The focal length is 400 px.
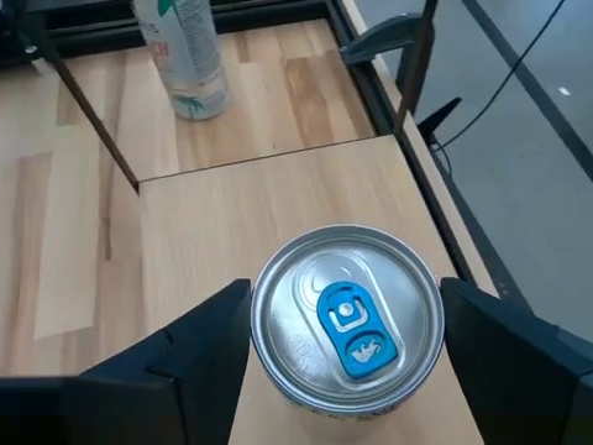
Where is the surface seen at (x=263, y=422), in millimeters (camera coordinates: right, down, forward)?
(-18, 108, 218)

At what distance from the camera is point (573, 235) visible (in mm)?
1258

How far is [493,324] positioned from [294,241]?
0.190 feet

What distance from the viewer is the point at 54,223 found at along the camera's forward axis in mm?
338

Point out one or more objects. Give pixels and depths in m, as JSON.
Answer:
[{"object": "blue-and-silver can", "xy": [347, 326], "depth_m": 0.106}]

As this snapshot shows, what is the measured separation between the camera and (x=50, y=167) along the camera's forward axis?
367 millimetres

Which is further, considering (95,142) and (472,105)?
(472,105)

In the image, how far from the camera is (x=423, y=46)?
242 millimetres

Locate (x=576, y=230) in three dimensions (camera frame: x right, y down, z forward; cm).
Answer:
(91.5, 2.6, 126.5)

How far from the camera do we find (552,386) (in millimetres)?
62

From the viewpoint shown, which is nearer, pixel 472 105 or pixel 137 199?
pixel 137 199

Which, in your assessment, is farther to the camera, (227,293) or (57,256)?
(57,256)

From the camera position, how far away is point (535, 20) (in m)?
1.822

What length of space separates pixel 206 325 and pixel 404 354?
54 mm

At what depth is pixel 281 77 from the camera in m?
0.417

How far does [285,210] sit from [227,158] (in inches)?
4.35

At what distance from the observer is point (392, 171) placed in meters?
0.297

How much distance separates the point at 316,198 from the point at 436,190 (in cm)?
10.7
